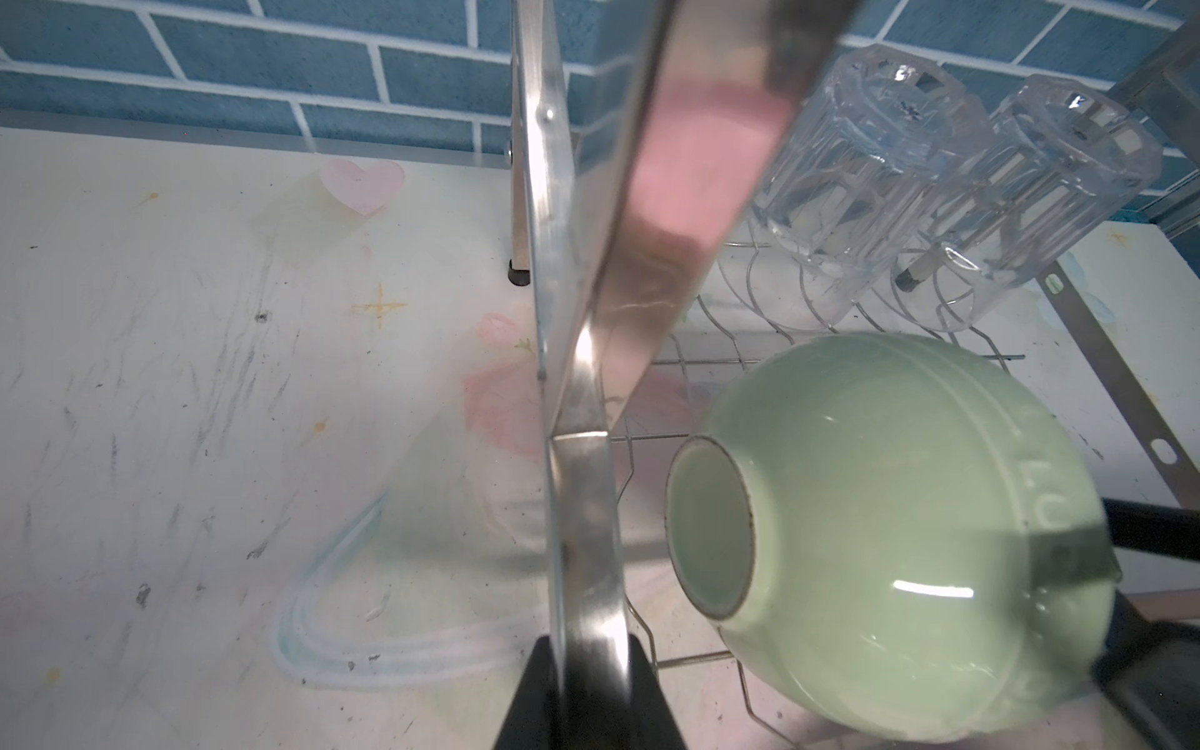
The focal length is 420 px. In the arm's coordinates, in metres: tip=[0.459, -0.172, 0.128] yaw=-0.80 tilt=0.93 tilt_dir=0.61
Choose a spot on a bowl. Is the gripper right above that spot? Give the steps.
Bowl: pixel (877, 519)
Where the gripper would land: (581, 653)
Offset right in the picture ≈ 0.060 m
Offset up in the picture ≈ 0.024 m
Picture right, in the arm's axes = (cos(yaw), sin(yaw)) = (cos(-0.80), sin(-0.80)) = (0.697, -0.717)
Picture up, in the arm's axes = (-sin(yaw), cos(yaw)) = (0.717, 0.697)
Move = offset right × picture right + offset up × picture up = 0.060 × (0.697, -0.717) + 0.024 × (0.717, 0.697) = (0.059, -0.026) m
New position = tip + move = (0.459, -0.172) + (0.059, -0.026) = (0.518, -0.198) m
Length of the move = √(0.059² + (-0.026)²) = 0.064 m
Lined up (within 0.02 m)? 0.064 ≥ 0.02, so no
